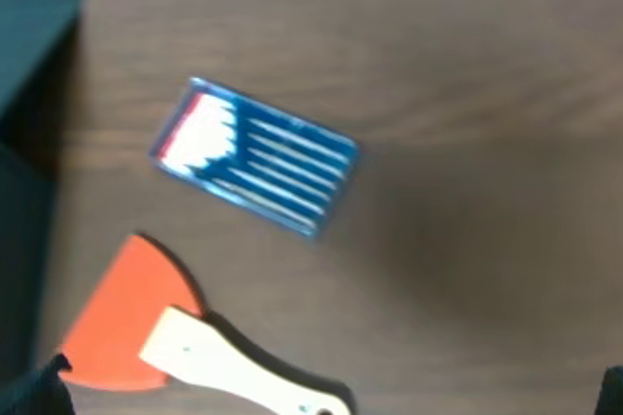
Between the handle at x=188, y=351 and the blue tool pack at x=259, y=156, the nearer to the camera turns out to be the handle.
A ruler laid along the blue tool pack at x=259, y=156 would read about 13.4cm.
